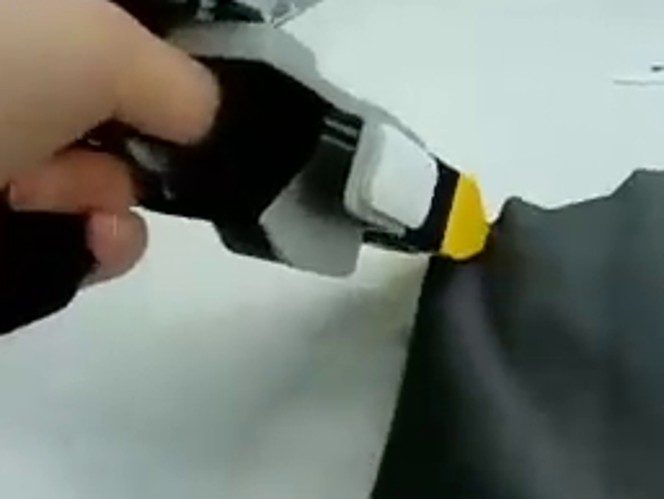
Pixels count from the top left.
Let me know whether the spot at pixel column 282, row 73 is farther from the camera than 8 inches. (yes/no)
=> no
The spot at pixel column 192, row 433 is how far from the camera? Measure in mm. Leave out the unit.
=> 178
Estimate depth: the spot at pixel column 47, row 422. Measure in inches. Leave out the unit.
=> 8.2
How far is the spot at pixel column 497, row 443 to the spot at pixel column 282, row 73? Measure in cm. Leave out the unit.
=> 10.1
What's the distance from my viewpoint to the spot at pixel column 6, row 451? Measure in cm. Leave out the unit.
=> 20.1
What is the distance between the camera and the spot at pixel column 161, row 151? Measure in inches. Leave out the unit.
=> 4.1
